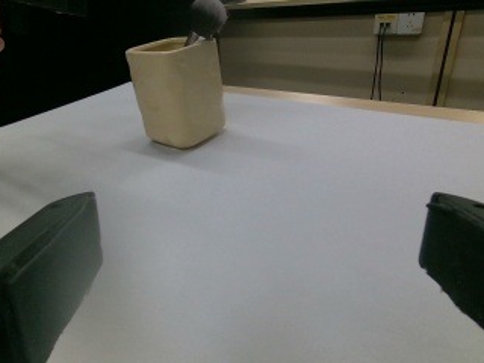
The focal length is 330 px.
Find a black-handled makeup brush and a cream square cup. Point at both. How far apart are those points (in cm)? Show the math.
Black-handled makeup brush: at (204, 29), depth ~ 34.4 cm
Cream square cup: at (174, 71), depth ~ 32.7 cm
Offset across the image ~ 5.8 cm
Depth offset = 34.4 - 32.7 = 1.7 cm
Straight-line distance = sqrt(offset across the image**2 + depth offset**2) = sqrt(5.8**2 + 1.7**2) = 6.0 cm
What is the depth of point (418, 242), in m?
0.214
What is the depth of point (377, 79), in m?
1.393
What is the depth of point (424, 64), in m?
1.278
